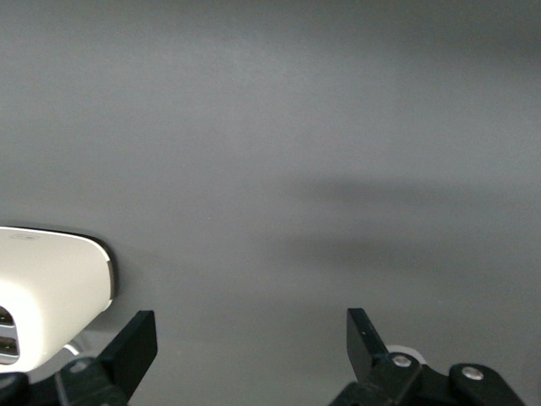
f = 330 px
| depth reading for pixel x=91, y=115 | 0.468 m |
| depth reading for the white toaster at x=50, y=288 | 0.398 m |
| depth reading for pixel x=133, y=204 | 0.498 m |
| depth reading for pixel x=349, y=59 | 0.415 m |
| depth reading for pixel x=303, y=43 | 0.416 m |
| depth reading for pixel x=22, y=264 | 0.410 m |
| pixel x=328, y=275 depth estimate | 0.496 m |
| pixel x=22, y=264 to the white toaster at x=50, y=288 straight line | 0.053 m |
